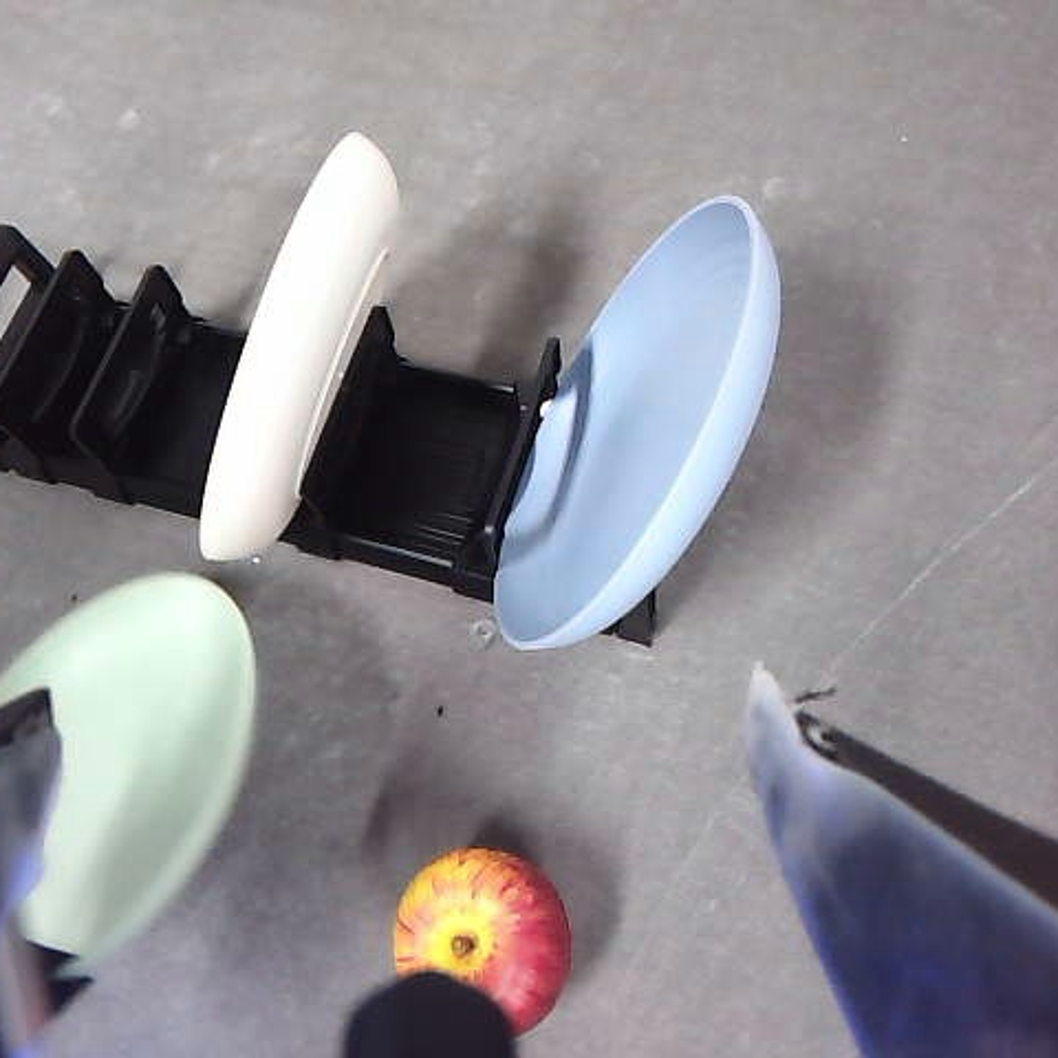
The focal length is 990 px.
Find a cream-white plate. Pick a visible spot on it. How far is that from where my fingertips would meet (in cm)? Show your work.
Where the fingertips would meet: pixel (413, 717), depth ≈ 13.4 cm
Cream-white plate: pixel (298, 342), depth ≈ 36.2 cm
Forward = object depth - fingertip depth = 36.2 - 13.4 = 22.8 cm
Right of the fingertips ≈ -4.2 cm
Down from the fingertips ≈ -9.3 cm
Straight-line distance = √(forward² + right² + down²) = √(22.8² + (-4.2)² + (-9.3)²) = 25.0 cm
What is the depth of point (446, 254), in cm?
58.2
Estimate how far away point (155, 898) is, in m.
0.079
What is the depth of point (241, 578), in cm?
52.9
